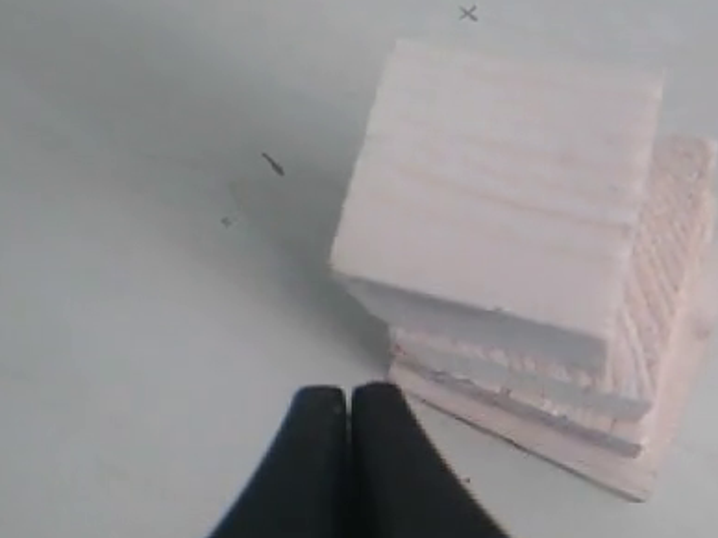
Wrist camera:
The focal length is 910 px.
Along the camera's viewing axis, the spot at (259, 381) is 36.9 centimetres out.
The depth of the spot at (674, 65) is 35.9 centimetres.
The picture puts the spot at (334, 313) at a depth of 36.8 centimetres.
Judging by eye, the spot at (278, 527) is 8.5 centimetres from the camera.
